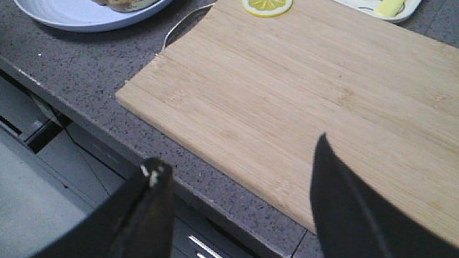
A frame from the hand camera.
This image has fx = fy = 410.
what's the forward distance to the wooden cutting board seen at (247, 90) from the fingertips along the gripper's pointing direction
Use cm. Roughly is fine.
27 cm

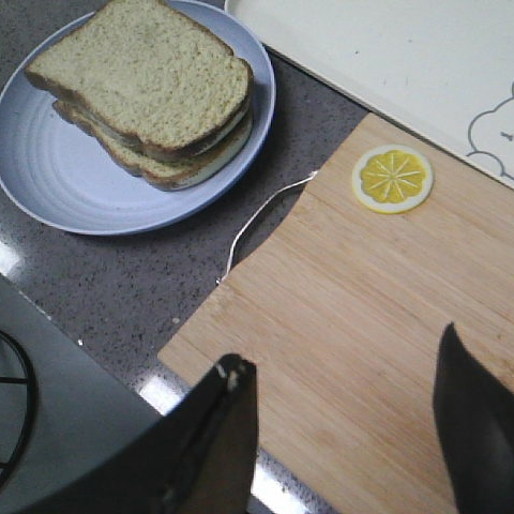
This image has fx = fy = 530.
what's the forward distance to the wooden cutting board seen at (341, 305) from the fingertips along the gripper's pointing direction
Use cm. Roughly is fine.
21 cm

